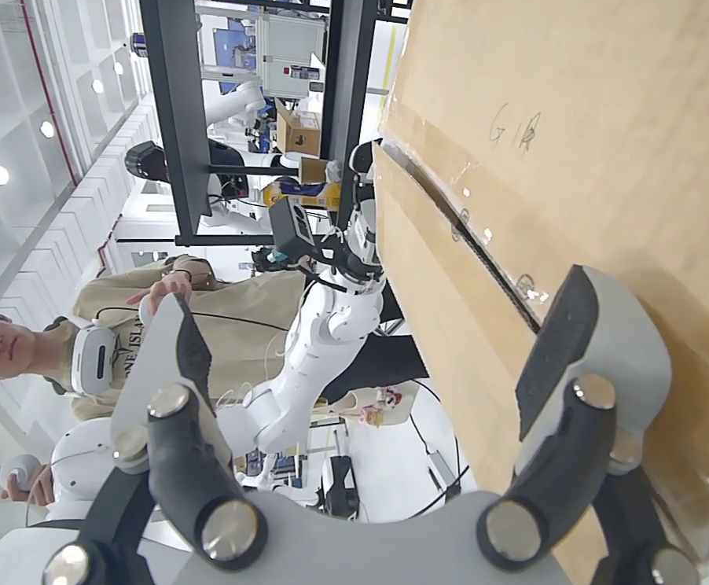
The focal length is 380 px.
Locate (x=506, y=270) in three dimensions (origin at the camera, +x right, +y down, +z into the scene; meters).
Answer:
(0.060, -0.007, 0.147)

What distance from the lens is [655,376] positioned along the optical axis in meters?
0.073

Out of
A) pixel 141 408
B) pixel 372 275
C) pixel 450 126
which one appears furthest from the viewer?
pixel 372 275

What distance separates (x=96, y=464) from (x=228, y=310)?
1.567ft

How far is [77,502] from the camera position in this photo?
0.517 metres

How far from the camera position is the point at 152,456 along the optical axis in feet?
0.250

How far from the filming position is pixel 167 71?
61.4 centimetres

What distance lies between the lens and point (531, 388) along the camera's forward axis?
0.292ft

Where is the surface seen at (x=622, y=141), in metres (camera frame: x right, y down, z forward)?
(0.076, -0.042, 0.096)

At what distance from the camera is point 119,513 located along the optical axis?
7.6 cm

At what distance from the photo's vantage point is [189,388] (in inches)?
3.36

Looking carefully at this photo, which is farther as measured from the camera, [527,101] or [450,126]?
[450,126]

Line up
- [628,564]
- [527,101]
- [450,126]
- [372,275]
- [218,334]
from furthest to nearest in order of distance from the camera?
[218,334] → [372,275] → [450,126] → [527,101] → [628,564]

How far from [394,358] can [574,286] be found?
87.7cm

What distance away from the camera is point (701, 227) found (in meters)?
0.078

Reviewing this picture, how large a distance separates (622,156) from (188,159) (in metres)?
0.841

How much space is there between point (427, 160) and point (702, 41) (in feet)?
0.507

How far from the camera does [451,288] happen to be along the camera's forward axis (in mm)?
188

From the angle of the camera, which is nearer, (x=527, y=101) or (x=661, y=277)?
(x=661, y=277)

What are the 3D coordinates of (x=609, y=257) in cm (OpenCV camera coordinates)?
(7.3, -0.9, 10.2)

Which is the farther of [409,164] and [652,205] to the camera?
[409,164]

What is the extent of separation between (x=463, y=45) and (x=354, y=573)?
0.212 m

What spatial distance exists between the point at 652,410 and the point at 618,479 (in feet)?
0.051
